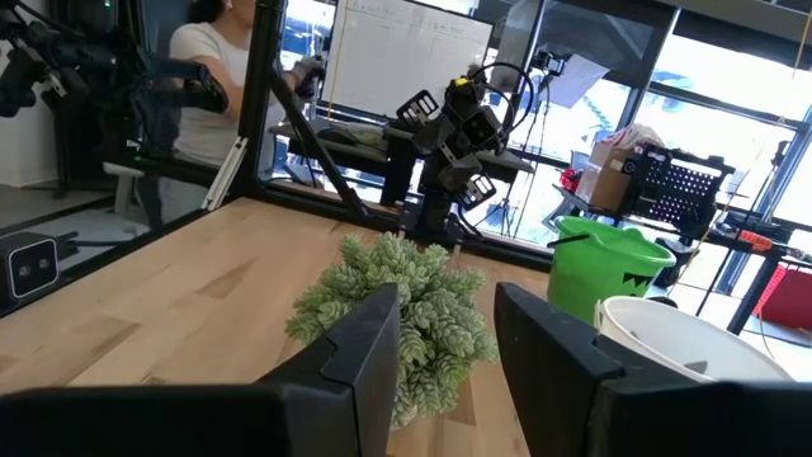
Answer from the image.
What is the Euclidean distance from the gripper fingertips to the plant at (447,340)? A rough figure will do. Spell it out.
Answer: One hundred seventy-two millimetres.
